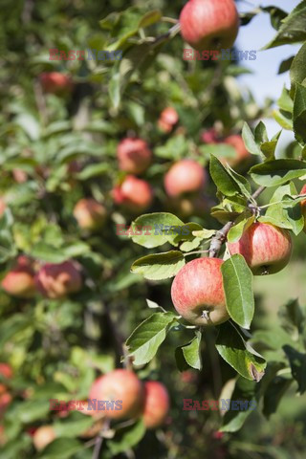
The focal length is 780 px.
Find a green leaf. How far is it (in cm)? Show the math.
Location: (238, 290)
Edges: (233, 255), (244, 327)
Size in pixels = √((244 - 233)² + (327 - 255)²) = 73 px
True size ≈ 7.3 cm
Depth = focal length · true size / size in pixels = 780 · 7.3 / 73 = 78.0 cm
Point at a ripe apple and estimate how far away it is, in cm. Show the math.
Location: (200, 293)
Edges: (197, 258), (204, 325)
Size in pixels = √((204 - 197)² + (325 - 258)²) = 67 px
True size ≈ 7.2 cm
Depth = focal length · true size / size in pixels = 780 · 7.2 / 67 = 83.8 cm
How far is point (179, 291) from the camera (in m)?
0.841
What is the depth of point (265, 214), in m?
0.860
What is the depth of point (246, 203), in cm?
85.7
